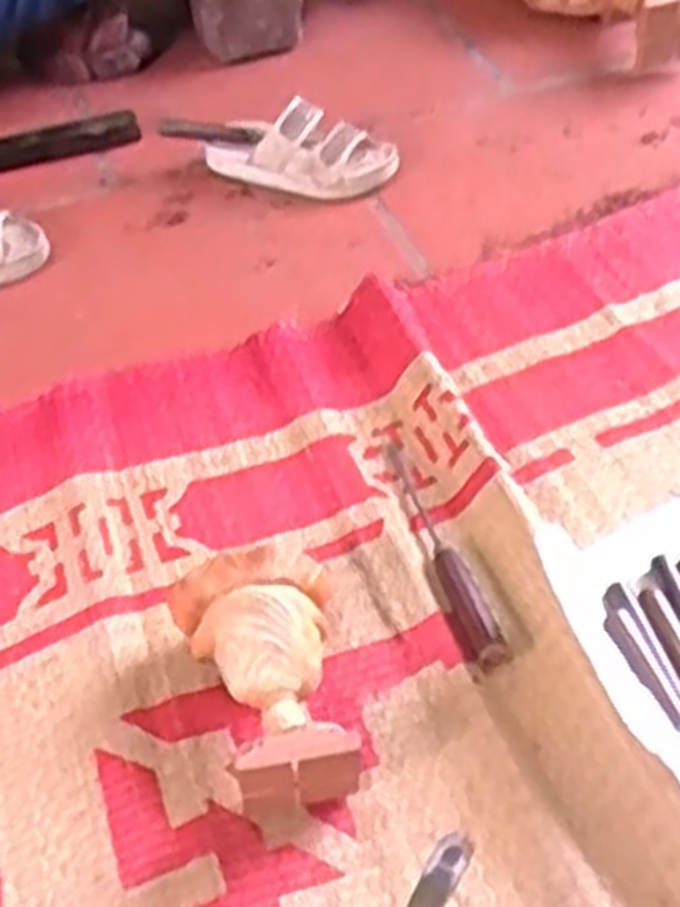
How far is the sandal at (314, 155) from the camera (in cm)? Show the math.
Opposite edges: (204, 142), (384, 185)
Real size ≈ 20.9 cm
Size in the image = √((384 - 204)² + (185 - 142)²) = 185 px
Focal length ≈ 1140 px
Distance from the camera = focal length × real size / size in the image = 1140 × 20.9 / 185 = 128.8 cm
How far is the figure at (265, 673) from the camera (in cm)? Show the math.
Opposite edges: (238, 548), (287, 806)
Real size ≈ 18.2 cm
Size in the image = √((287 - 238)² + (806 - 548)²) = 263 px
Distance from the camera = focal length × real size / size in the image = 1140 × 18.2 / 263 = 78.9 cm
